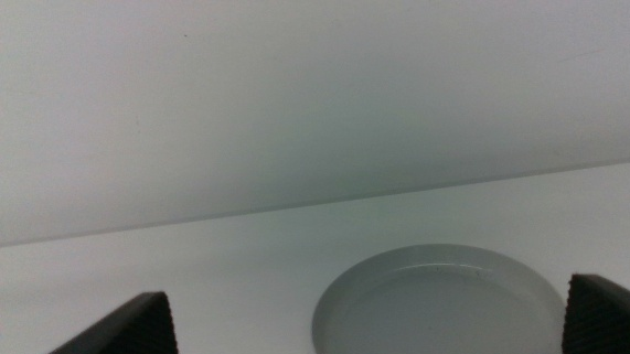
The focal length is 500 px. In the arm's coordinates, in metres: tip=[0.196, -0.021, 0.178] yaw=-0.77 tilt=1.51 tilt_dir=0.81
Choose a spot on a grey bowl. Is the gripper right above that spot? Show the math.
Grey bowl: pixel (435, 320)
Where the gripper would land: below the image
Error right in the image ≈ 0.043 m
Error up in the image ≈ 0.234 m
Image right, in the arm's axes = (cos(yaw), sin(yaw)) = (cos(-0.77), sin(-0.77)) = (0.718, -0.696)
Image up, in the arm's axes = (-sin(yaw), cos(yaw)) = (0.696, 0.718)
Move = error right × image right + error up × image up = 0.043 × (0.718, -0.696) + 0.234 × (0.696, 0.718) = (0.194, 0.138) m
New position = tip + move = (0.196, -0.021) + (0.194, 0.138) = (0.390, 0.117) m
Length of the move = √(0.194² + 0.138²) = 0.238 m
Lined up (within 0.02 m)? 0.238 ≥ 0.02, so no
